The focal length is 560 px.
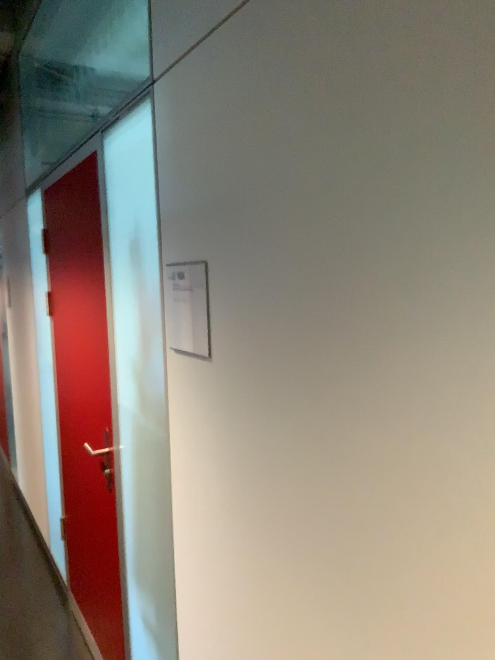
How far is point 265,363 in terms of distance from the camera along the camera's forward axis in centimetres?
101

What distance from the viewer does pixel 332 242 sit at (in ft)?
2.69

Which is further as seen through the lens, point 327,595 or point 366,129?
point 327,595

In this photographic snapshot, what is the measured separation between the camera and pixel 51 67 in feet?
11.0

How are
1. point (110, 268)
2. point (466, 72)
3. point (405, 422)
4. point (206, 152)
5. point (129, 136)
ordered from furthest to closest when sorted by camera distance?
point (110, 268), point (129, 136), point (206, 152), point (405, 422), point (466, 72)

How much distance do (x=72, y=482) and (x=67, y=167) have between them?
4.51ft

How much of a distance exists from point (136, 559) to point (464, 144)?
167 cm

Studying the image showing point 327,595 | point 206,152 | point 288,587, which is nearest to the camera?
point 327,595

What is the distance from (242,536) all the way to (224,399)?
0.28 m

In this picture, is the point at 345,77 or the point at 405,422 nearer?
the point at 405,422

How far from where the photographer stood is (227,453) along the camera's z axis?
1174mm

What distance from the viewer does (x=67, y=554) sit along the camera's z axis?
106 inches

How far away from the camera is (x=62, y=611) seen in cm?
280

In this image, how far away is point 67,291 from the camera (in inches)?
96.5

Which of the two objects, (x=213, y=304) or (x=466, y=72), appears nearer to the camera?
(x=466, y=72)

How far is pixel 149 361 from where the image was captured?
157 centimetres

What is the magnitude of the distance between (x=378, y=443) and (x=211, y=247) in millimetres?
579

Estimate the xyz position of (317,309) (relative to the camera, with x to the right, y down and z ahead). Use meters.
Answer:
(0.11, -0.02, 0.87)

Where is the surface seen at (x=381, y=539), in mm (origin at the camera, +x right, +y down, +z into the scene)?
(187, 300, 770)

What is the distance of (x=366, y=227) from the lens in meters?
0.75

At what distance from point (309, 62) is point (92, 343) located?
1.53 metres

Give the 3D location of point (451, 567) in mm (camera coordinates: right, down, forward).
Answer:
(245, 293, 666)

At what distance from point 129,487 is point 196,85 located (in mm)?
1233
